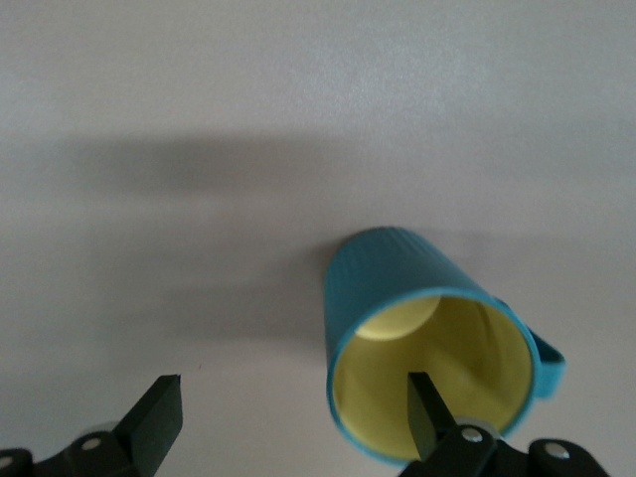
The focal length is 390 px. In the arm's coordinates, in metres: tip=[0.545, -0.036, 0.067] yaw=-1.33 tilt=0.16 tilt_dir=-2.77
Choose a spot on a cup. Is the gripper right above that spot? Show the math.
Cup: at (404, 312)
Where the gripper would land: (298, 306)
Error right in the image ≈ 0.064 m
Error up in the image ≈ -0.004 m
Image right, in the arm's axes = (cos(yaw), sin(yaw)) = (cos(-1.33), sin(-1.33)) = (0.238, -0.971)
Image up, in the arm's axes = (-sin(yaw), cos(yaw)) = (0.971, 0.238)
Move = error right × image right + error up × image up = 0.064 × (0.238, -0.971) + (-0.004) × (0.971, 0.238) = (0.011, -0.063) m
Goal = tip + move = (0.545, -0.036) + (0.011, -0.063) = (0.556, -0.099) m
Length of the move = √(0.011² + (-0.063)²) = 0.064 m
Lined up (within 0.02 m)? 0.064 ≥ 0.02, so no
